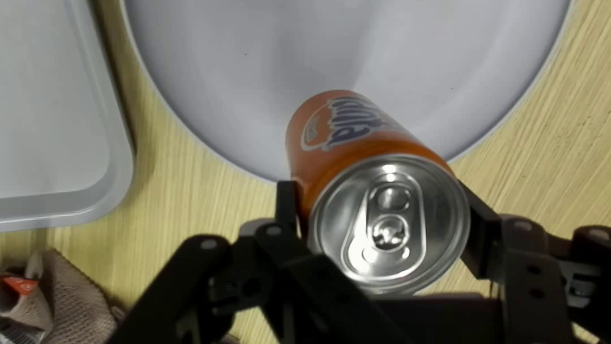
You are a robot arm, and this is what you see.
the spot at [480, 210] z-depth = 14 centimetres
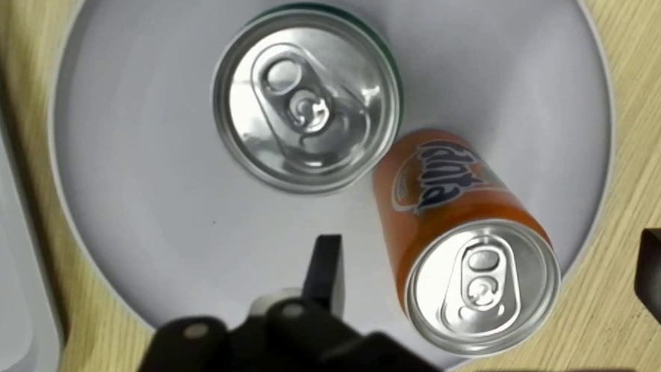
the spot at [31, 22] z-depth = 26 centimetres
